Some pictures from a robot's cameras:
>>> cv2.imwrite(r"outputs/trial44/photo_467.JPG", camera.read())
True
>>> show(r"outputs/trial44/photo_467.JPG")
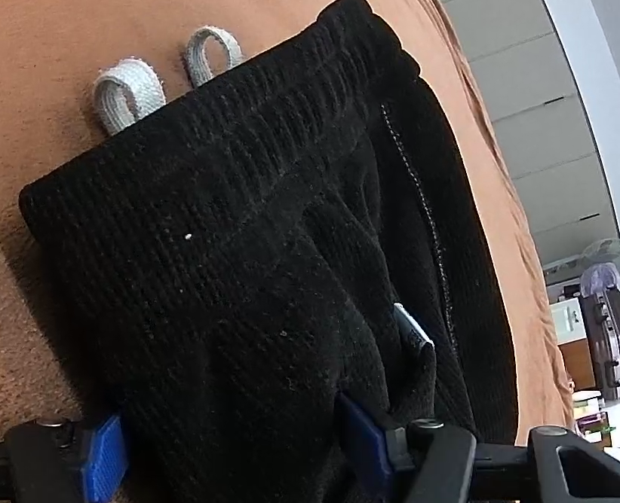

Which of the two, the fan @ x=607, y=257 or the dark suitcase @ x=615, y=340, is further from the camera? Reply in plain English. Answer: The fan lies farther out.
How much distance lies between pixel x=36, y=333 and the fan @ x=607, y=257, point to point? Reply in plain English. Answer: Estimated: 3.92 metres.
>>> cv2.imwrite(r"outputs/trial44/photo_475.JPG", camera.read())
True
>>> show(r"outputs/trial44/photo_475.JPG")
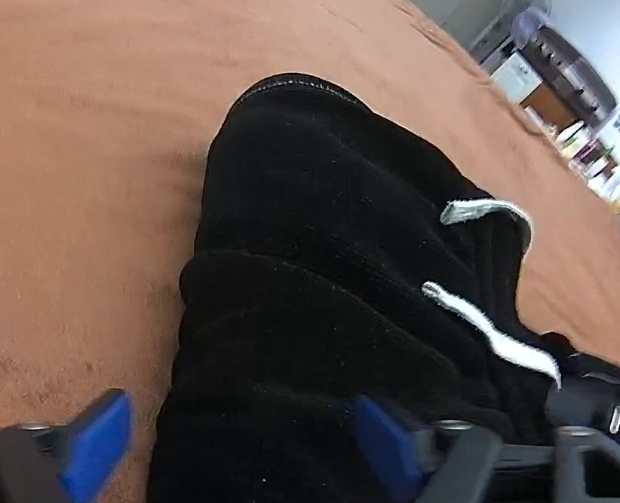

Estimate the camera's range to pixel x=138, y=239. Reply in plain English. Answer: Pixel x=138, y=239 sits about 0.25 metres away.
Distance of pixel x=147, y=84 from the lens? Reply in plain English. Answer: The depth is 0.34 metres.
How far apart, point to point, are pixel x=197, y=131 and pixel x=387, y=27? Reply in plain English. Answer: Just about 0.82 metres.
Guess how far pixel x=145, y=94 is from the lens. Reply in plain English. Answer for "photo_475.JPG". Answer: Approximately 0.33 metres.
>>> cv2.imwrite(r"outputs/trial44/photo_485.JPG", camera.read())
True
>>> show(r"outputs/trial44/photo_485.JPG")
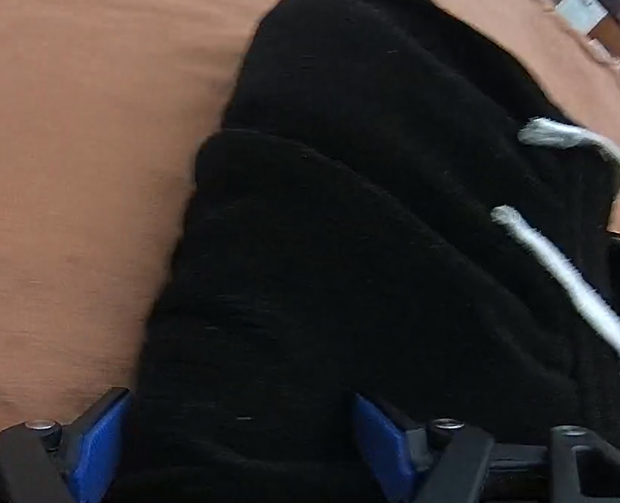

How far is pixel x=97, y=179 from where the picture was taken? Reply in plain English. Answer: Roughly 0.18 metres.
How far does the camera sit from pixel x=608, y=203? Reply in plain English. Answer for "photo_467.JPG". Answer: The depth is 3.60 metres.
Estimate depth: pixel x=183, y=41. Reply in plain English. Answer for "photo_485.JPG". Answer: I'd say 0.26 metres.
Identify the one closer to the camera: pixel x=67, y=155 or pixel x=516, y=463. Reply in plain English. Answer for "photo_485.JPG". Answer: Pixel x=516, y=463 is nearer the lens.
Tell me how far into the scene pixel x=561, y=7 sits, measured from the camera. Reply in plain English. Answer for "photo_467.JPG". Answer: Maybe 3.18 metres.
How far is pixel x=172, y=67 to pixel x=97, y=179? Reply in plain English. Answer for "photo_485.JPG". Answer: About 0.08 metres apart.
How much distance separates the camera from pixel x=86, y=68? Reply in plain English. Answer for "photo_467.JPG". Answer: Roughly 0.16 metres from the viewpoint.
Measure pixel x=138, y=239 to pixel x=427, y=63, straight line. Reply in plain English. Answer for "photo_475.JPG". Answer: Just about 0.96 metres.
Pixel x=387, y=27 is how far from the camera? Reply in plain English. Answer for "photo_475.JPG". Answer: Around 1.05 metres.
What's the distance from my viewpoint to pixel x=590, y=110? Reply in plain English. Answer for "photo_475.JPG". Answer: About 2.63 metres from the camera.
